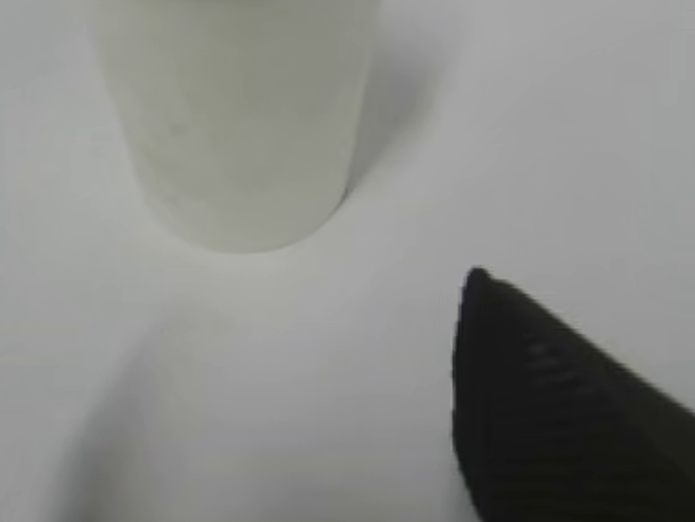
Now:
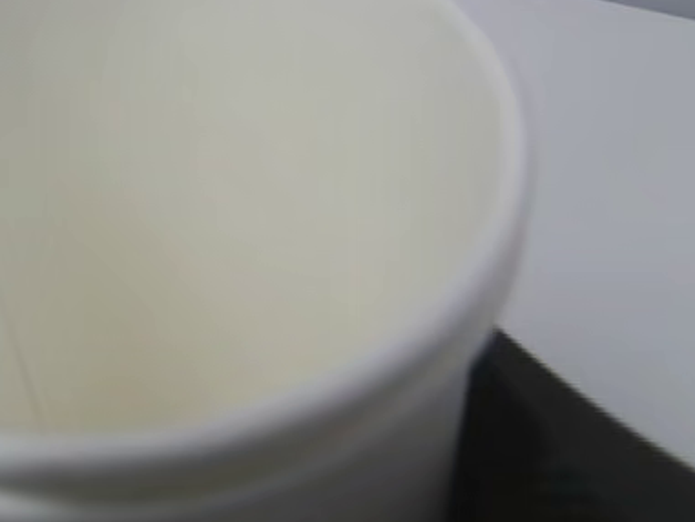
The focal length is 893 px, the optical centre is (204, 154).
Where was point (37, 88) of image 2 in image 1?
out of view
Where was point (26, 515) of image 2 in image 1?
moved
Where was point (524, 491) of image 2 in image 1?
on the gripper
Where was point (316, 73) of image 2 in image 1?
out of view
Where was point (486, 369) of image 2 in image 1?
on the gripper
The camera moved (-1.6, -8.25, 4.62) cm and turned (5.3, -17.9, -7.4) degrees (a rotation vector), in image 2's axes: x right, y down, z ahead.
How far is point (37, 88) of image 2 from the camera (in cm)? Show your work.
Match in image 1: out of view, so can't triangulate
Estimated depth ≈ 11.4 cm
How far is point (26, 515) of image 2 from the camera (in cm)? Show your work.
Match in image 1: it moved, so can't triangulate
Estimated depth ≈ 6.4 cm
